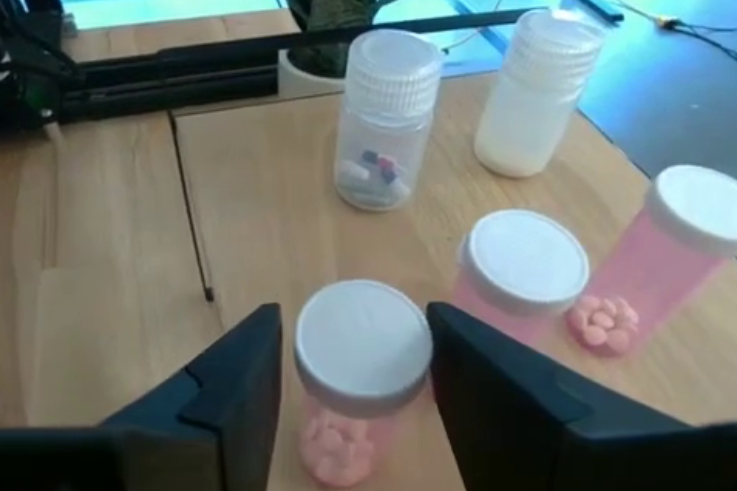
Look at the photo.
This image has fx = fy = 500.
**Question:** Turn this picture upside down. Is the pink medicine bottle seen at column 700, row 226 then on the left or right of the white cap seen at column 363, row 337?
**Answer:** left

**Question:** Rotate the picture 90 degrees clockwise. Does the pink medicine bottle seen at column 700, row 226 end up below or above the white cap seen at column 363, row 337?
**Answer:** below

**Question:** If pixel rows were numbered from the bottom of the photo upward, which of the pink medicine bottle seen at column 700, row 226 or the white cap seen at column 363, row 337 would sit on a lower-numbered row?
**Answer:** the white cap

